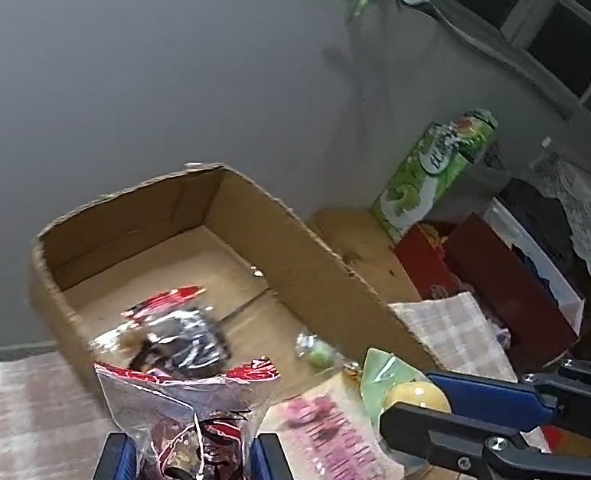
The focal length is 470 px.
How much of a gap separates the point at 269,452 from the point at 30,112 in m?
0.550

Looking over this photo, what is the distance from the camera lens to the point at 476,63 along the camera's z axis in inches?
31.16

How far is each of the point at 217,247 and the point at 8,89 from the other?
1.132 ft

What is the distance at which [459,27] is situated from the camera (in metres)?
0.743

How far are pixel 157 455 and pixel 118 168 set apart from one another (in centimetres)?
59.3

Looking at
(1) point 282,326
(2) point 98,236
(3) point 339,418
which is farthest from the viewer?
(1) point 282,326

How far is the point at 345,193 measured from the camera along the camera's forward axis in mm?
931

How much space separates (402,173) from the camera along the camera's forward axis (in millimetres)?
938

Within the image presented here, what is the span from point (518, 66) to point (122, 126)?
0.772 meters

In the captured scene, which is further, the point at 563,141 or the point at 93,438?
the point at 563,141

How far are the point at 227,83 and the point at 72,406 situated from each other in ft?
1.638

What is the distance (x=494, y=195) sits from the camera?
0.949m

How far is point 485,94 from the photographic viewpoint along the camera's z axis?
2.854 feet

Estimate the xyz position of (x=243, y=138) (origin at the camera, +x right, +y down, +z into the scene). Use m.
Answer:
(-0.074, -0.156, 0.706)

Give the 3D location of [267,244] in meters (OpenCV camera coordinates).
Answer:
(-0.020, 0.003, 0.345)

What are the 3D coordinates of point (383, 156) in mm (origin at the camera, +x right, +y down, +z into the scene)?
(174, -163, 896)

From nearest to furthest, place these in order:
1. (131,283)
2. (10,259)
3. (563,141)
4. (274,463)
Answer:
1. (274,463)
2. (131,283)
3. (10,259)
4. (563,141)

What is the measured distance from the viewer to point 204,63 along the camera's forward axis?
57.6 centimetres

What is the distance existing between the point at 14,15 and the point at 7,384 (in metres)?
0.406

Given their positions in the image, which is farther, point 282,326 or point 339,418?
point 282,326

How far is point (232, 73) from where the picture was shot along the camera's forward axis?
608 mm

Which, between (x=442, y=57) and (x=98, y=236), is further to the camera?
(x=442, y=57)

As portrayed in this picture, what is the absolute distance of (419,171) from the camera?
0.907 m
